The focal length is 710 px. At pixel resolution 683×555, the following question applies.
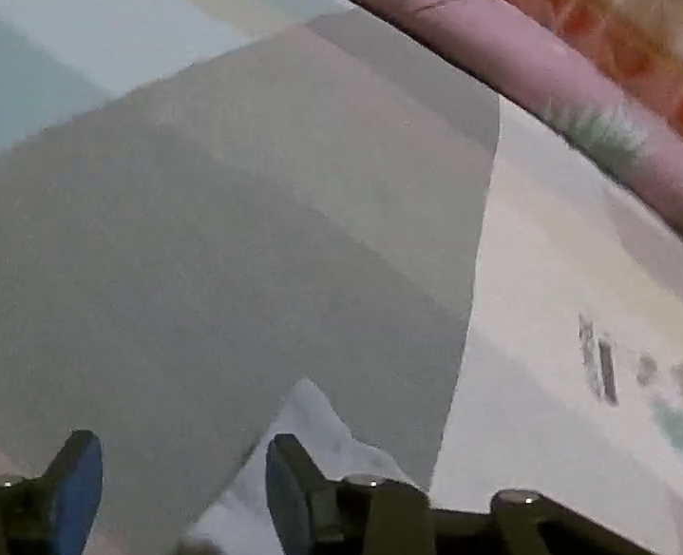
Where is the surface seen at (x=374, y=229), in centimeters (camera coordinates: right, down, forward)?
(2.0, -2.8, 42.4)

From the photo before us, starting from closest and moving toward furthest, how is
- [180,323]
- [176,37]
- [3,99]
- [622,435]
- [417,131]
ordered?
[180,323]
[3,99]
[622,435]
[176,37]
[417,131]

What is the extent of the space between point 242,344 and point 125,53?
0.843 feet

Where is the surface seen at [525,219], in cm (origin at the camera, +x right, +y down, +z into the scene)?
(16.3, -5.0, 60.7)

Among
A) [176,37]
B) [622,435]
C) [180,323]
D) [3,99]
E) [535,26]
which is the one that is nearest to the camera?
[180,323]

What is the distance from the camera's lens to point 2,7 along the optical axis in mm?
403

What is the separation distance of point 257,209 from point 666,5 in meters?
2.464

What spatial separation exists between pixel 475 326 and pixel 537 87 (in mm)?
687

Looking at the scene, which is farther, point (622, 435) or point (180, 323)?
point (622, 435)

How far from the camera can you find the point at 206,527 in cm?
20.2

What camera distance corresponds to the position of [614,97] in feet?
3.332

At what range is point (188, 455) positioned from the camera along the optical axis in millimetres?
225

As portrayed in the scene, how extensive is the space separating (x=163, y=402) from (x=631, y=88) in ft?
8.509

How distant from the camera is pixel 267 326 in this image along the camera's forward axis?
29.9 cm

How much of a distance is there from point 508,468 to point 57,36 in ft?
1.202

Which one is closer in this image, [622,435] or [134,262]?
[134,262]

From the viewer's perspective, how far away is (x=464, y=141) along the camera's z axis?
2.259 ft

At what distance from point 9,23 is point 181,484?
328 millimetres

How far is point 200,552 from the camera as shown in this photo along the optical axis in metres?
0.195

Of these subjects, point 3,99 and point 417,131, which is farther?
point 417,131

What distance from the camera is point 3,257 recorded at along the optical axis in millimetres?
245

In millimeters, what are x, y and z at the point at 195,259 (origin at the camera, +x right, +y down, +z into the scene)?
(-64, -8, 307)

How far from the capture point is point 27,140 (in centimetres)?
30.9
